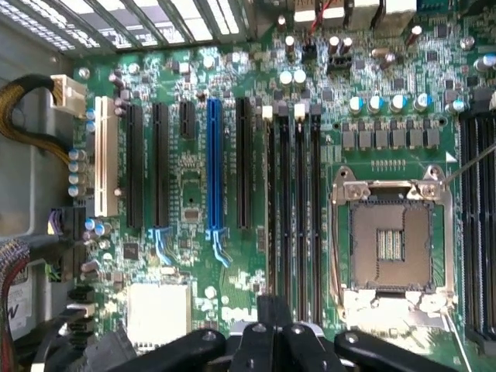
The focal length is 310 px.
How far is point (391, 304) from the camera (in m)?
0.194
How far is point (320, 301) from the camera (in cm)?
20.4
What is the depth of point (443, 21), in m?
0.197
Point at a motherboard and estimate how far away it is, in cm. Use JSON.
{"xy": [283, 163], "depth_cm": 21.0}
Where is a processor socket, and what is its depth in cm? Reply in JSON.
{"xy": [390, 230], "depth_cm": 19.9}
